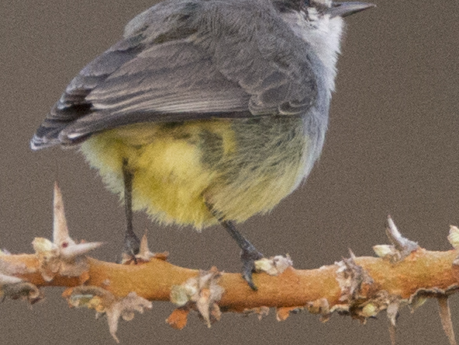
Before I do anything, I need to know how wide the bird at [208, 102] is. Measure in centimeters. No need to be exact. Answer in JSON.
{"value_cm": 4}
distance from camera to the bird at [208, 102] (centimeters)? No need to be exact. Answer in JSON.
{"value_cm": 31}
